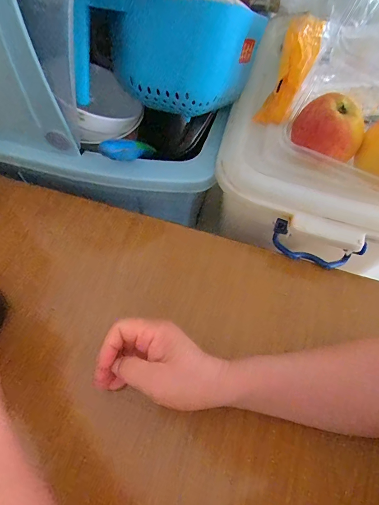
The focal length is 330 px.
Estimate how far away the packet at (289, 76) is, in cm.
36.7
